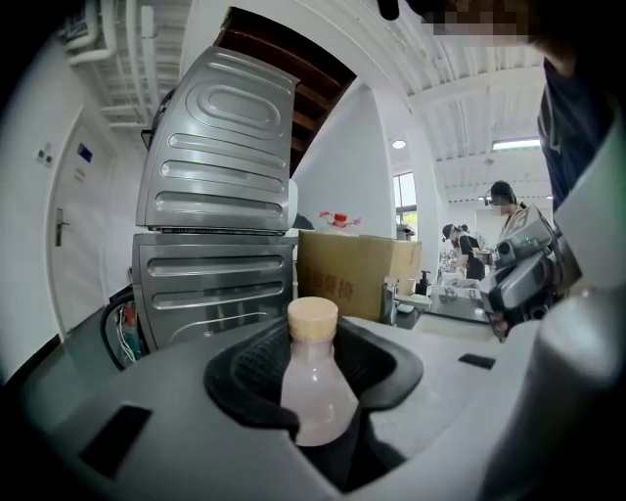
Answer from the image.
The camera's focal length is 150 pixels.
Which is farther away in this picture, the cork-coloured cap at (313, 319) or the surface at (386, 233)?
surface at (386, 233)
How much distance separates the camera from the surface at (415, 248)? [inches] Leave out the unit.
25.2
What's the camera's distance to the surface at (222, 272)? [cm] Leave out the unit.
39.9
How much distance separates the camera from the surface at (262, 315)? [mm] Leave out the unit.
478
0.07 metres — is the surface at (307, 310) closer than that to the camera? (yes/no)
No
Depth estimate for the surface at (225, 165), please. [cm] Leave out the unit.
38.3
